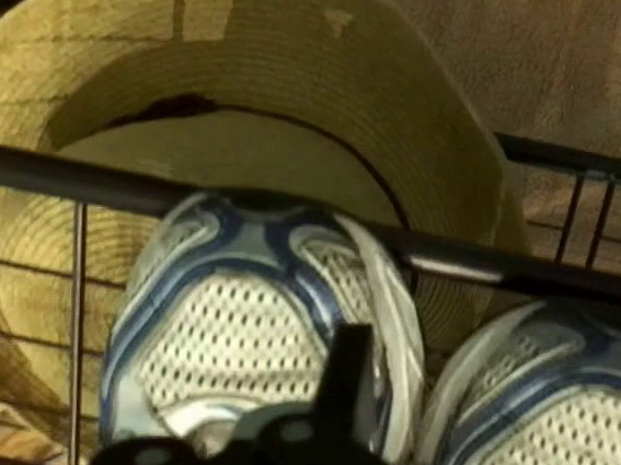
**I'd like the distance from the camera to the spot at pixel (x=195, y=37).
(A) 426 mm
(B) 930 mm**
A

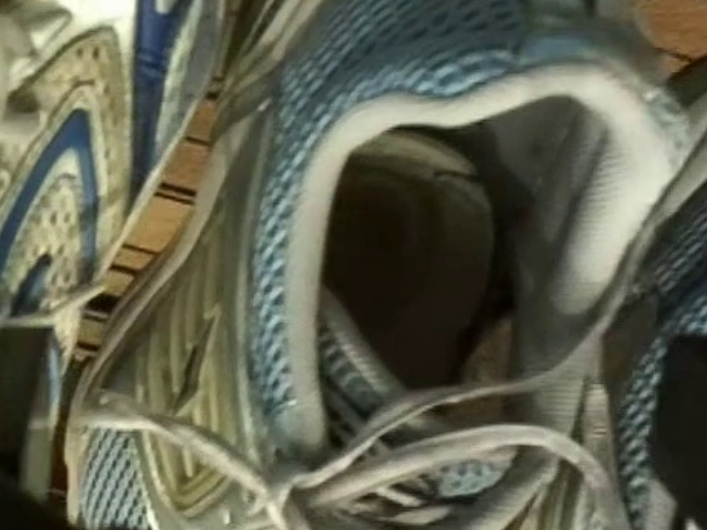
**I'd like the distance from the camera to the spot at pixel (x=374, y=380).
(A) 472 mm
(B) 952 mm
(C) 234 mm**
C

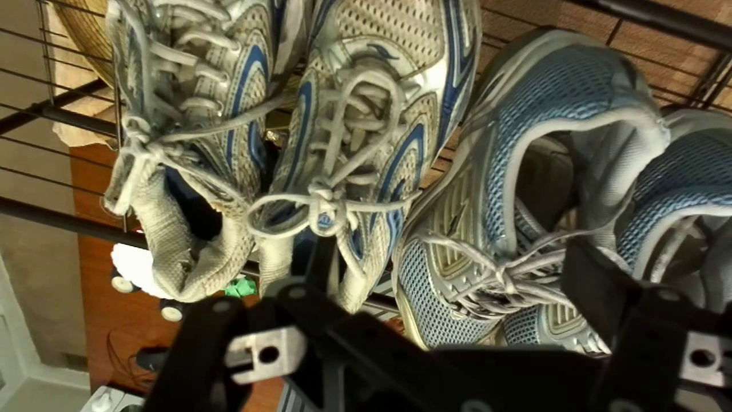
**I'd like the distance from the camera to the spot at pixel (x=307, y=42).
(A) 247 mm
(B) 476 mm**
A

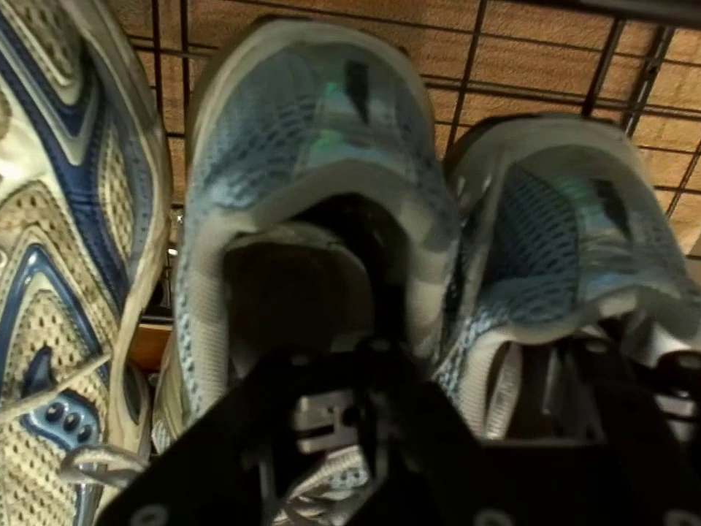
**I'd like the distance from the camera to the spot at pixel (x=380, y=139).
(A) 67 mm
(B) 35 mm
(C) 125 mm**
C

